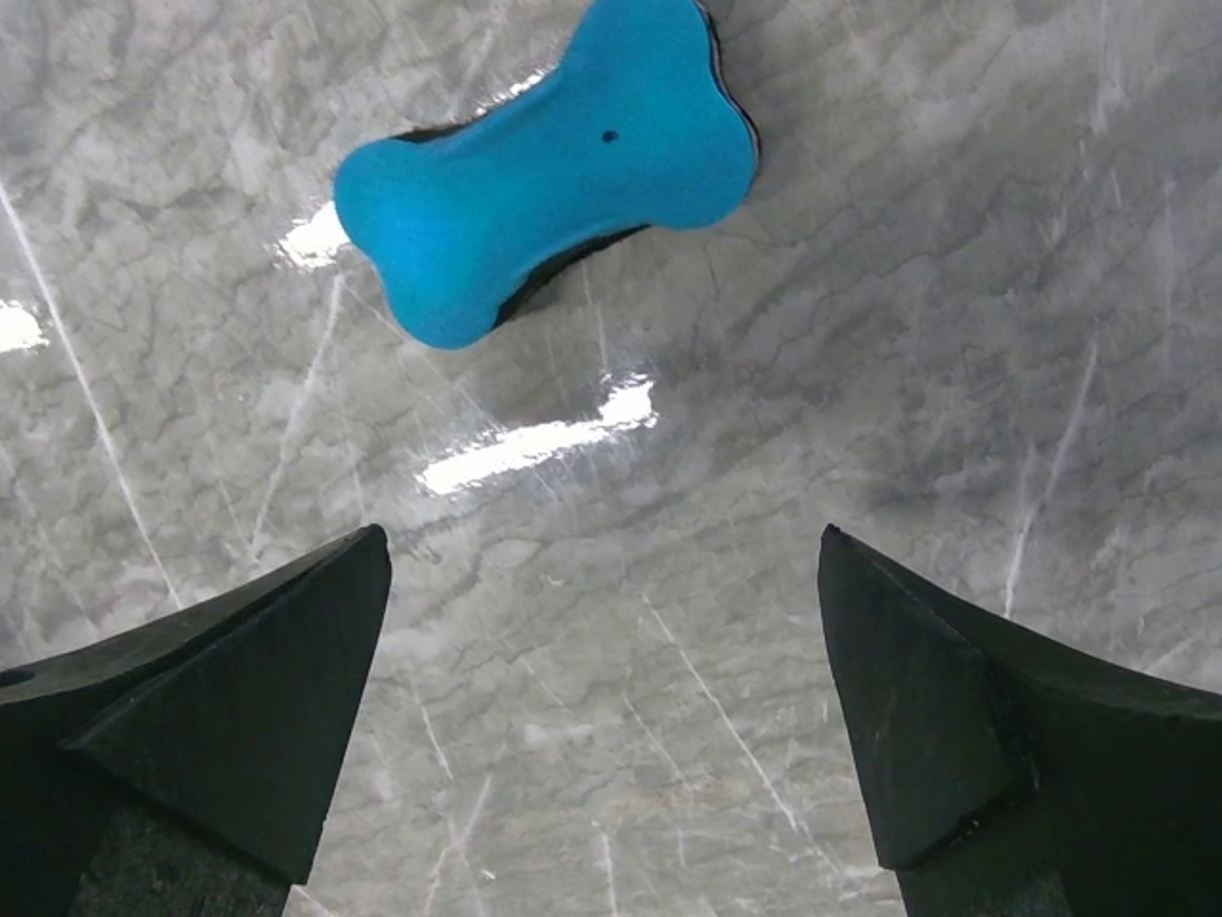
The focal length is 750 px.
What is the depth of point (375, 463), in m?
0.185
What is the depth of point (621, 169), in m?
0.120
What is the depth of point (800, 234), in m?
0.138
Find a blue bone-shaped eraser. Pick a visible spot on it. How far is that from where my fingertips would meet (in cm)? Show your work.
Where the fingertips would meet: pixel (599, 548), depth: about 14.9 cm
Blue bone-shaped eraser: pixel (545, 163), depth: about 12.2 cm
Forward = object depth - fingertip depth = 12.2 - 14.9 = -2.7 cm
Right of the fingertips: about -0.8 cm
Down from the fingertips: about -6.6 cm
Distance = sqrt(forward^2 + right^2 + down^2) = sqrt((-2.7)^2 + (-0.8)^2 + (-6.6)^2) = 7.2 cm
